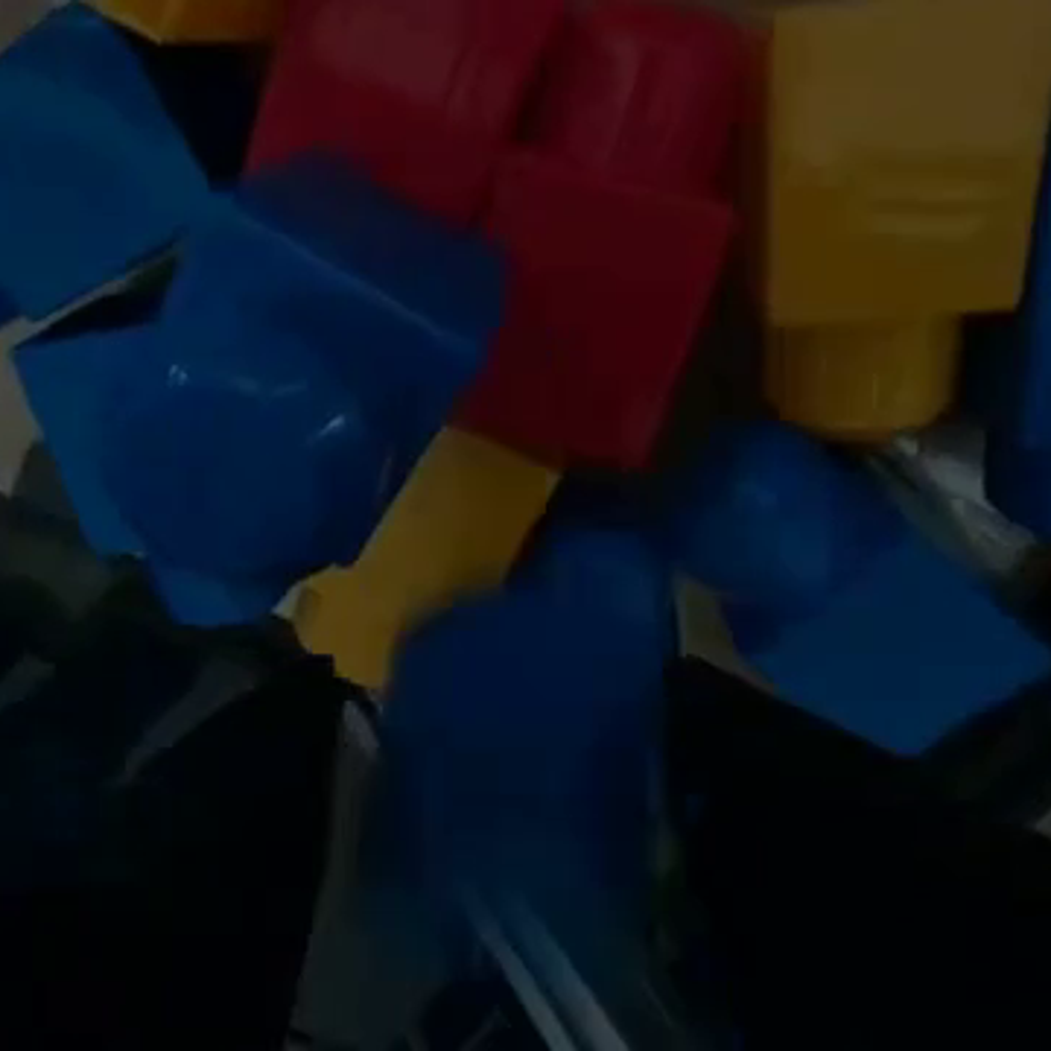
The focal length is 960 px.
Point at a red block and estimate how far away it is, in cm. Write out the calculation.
Position in the image: (617, 246)
Edge pixels: (550, 463), (618, 185)
Span in pixels = sqrt((618 - 550)**2 + (463 - 185)**2) = 286 px
Physical span ~ 3.9 cm
Distance = focal length * physical span / span in pixels = 960 * 3.9 / 286 = 13.1 cm
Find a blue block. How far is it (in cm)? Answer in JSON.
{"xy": [59, 188], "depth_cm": 13.2}
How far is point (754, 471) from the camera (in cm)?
13.5
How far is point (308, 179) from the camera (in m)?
0.11
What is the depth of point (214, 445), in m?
0.08
